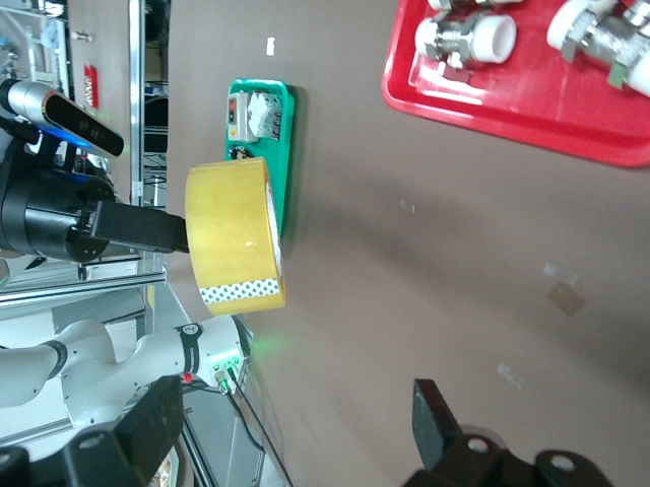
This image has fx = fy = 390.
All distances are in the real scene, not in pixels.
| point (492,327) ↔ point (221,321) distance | 76.2 centimetres |
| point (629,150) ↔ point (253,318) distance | 81.7 centimetres |
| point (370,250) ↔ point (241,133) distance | 40.5 centimetres |
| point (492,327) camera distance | 44.9 centimetres |
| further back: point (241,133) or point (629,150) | point (241,133) |
